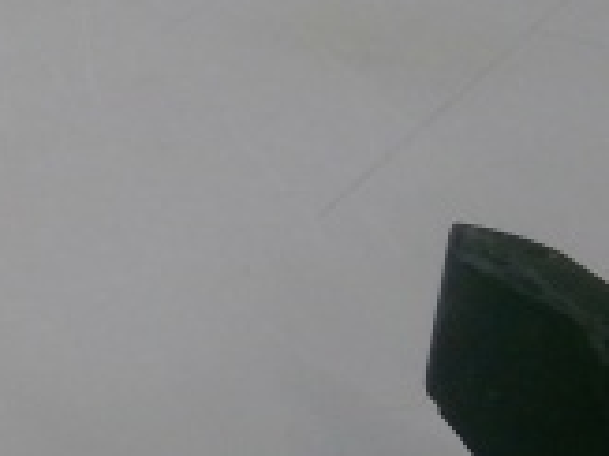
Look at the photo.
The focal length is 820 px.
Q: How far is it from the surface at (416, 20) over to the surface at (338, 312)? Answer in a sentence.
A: The distance is about 16.1 cm.
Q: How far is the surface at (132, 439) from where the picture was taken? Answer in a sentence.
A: The depth is 17.6 cm.
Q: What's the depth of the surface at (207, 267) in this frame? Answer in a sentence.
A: I'd estimate 22.0 cm.
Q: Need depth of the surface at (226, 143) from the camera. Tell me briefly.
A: About 26.5 cm.
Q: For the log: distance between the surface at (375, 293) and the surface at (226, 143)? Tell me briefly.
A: approx 7.9 cm
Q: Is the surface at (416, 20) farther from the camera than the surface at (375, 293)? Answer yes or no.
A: yes
